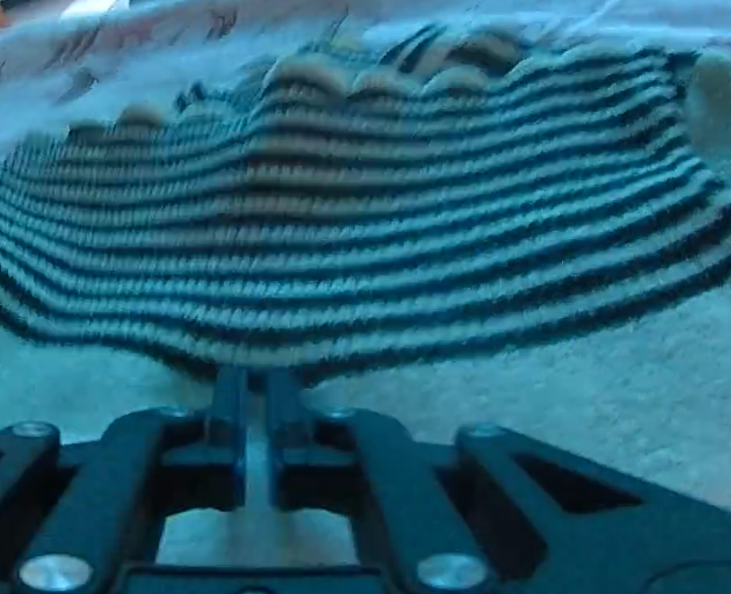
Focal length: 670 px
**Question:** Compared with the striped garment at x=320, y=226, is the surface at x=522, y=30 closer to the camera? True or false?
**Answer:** False.

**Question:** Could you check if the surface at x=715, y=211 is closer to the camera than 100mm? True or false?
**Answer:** False.

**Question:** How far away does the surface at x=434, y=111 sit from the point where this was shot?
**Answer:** Approx. 246mm.

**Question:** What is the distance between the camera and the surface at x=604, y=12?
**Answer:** Approx. 282mm.

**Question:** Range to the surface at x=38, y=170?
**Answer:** Approx. 289mm.

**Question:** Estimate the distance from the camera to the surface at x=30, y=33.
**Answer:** Approx. 434mm.

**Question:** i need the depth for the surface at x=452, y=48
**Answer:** Approx. 265mm.

